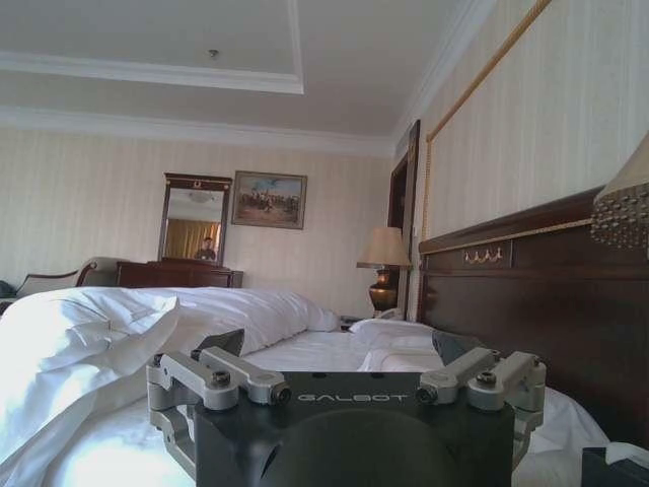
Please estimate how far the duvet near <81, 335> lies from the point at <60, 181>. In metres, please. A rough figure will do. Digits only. 4.3
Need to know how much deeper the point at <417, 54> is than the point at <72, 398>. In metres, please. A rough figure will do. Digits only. 2.0
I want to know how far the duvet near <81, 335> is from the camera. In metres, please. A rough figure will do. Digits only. 0.7
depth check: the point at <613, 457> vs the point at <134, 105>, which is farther point at <134, 105>
